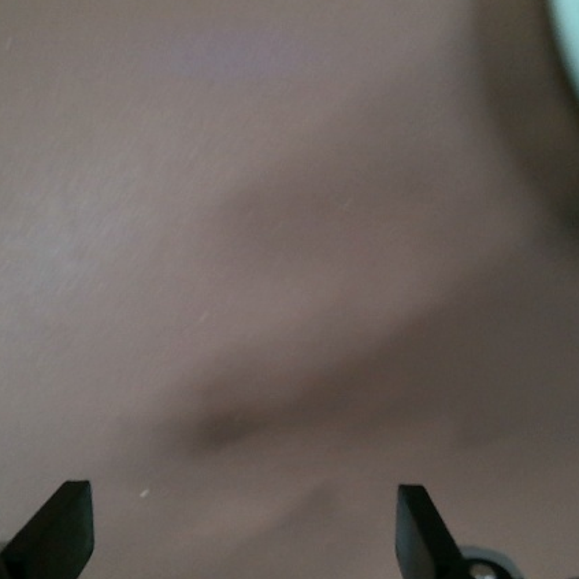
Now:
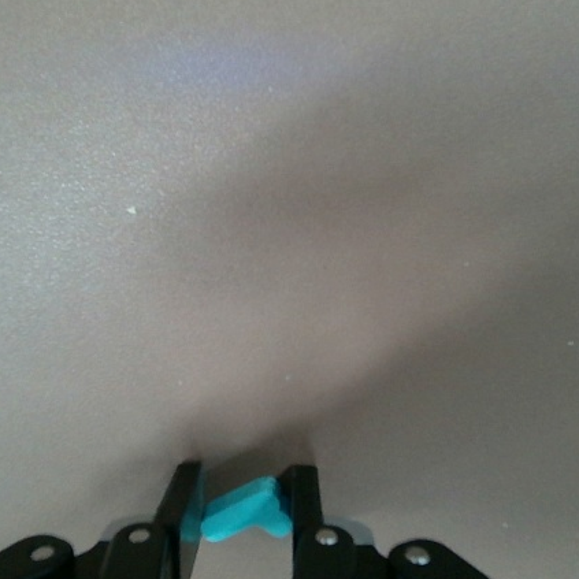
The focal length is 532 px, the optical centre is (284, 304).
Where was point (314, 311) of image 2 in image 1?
[278, 553]
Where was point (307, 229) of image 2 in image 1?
[271, 501]
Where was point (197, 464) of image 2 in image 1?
on the gripper
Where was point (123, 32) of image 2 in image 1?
[138, 377]
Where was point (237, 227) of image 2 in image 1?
[222, 500]
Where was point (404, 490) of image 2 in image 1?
out of view
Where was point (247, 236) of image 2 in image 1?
[229, 505]
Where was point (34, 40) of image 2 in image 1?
[76, 382]
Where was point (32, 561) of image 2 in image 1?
on the gripper
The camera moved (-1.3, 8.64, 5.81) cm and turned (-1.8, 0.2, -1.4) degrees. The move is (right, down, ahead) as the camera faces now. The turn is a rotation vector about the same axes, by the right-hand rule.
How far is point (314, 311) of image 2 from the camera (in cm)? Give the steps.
Match in image 1: (278, 553)
Lens distortion: small
Corrected for the turn = (278, 553) rotated by (1.8, -0.2, 1.4) degrees = (270, 533)
Disparity in y = 533 - 311 = 222 px
Pixels from centre = 533 - 304 = 229 px
Depth = (focal length * move down - pixels from centre * move ahead) / disparity = (532 * 8.64 - 229 * 5.81) / 222 = (4596.48 - 1330.49) / 222 = 3265.99 / 222 = 14.7 cm
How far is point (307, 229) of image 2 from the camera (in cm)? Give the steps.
Match in image 1: (271, 501)
Lens distortion: small
Corrected for the turn = (271, 501) rotated by (1.8, -0.2, 1.4) degrees = (265, 482)
Disparity in y = 482 - 229 = 253 px
Pixels from centre = 482 - 304 = 178 px
Depth = (focal length * move down - pixels from centre * move ahead) / disparity = (532 * 8.64 - 178 * 5.81) / 253 = (4596.48 - 1034.18) / 253 = 3562.3 / 253 = 14.1 cm
